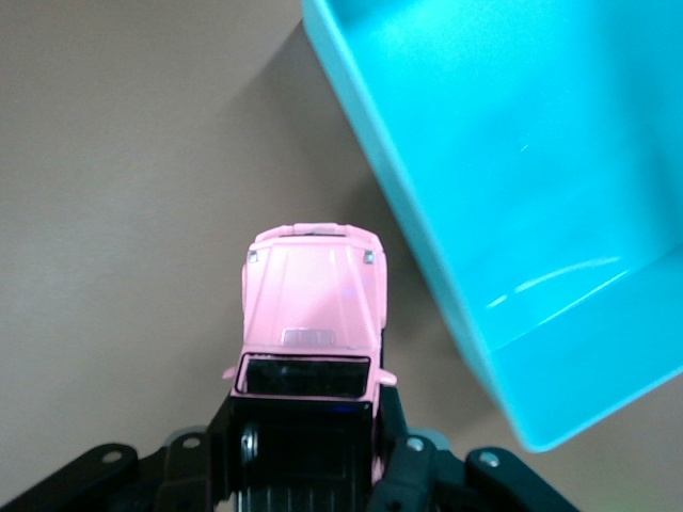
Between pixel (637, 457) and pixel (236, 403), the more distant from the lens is pixel (637, 457).
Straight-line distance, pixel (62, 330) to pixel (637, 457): 52.4 cm.
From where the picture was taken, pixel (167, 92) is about 27.0 cm away.
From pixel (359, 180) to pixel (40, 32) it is 22.0 cm.
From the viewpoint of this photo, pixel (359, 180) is 30.2 cm away.
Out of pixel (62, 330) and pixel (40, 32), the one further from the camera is pixel (62, 330).
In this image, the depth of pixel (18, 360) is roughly 29.2 cm.
